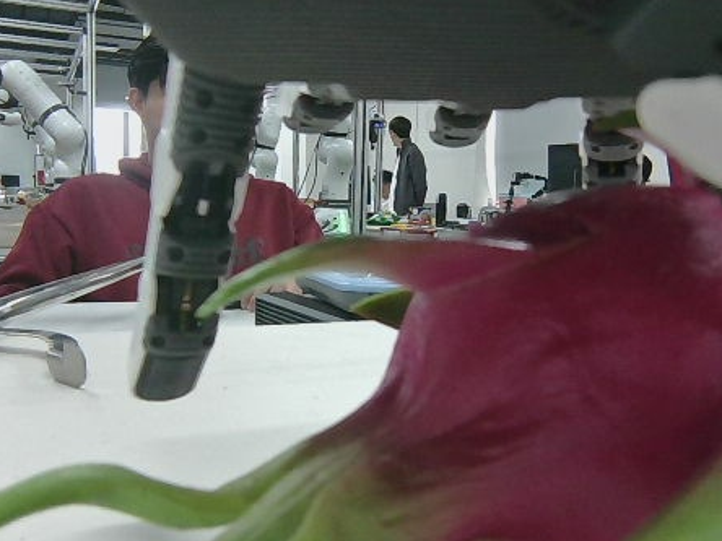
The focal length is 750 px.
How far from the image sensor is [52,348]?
0.39 metres

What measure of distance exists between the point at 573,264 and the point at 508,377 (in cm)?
2.2

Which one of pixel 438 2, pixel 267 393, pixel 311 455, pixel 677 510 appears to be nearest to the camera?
pixel 438 2

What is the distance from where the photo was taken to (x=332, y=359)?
440mm

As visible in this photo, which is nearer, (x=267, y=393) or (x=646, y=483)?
(x=646, y=483)

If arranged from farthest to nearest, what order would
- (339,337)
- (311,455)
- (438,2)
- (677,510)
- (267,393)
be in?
1. (339,337)
2. (267,393)
3. (311,455)
4. (677,510)
5. (438,2)

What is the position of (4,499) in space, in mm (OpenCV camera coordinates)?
(-74, 47, 157)

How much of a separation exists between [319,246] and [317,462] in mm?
37

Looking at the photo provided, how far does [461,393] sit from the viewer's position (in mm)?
126

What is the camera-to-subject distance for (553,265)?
0.13m

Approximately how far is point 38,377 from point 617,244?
0.33 m

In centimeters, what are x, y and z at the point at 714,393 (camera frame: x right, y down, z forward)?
(5.5, 1.9, 11.4)

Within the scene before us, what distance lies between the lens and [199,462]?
270 millimetres

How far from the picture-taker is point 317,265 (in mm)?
130

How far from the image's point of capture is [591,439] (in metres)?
0.12

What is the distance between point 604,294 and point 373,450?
0.153 ft

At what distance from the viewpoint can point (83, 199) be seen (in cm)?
136.2

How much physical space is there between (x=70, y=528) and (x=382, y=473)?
131mm

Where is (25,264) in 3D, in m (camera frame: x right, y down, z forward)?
(-0.572, -0.011, 1.302)

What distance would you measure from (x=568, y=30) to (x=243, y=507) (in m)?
0.11

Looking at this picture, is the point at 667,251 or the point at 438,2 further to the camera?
the point at 667,251

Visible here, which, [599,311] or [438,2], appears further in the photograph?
[599,311]

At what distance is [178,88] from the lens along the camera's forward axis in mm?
124
